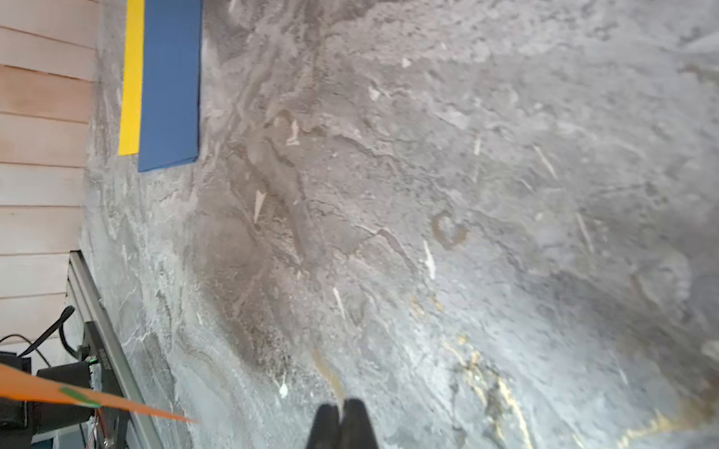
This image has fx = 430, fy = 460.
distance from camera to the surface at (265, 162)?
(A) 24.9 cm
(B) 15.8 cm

A

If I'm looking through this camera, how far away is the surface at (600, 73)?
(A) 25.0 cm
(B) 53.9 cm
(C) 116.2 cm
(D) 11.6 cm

D

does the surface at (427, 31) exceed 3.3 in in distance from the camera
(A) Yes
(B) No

A

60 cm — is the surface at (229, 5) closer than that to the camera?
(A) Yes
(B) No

A

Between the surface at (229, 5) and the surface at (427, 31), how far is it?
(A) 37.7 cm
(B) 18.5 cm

B

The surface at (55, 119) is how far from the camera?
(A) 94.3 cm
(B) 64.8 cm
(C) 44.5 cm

B

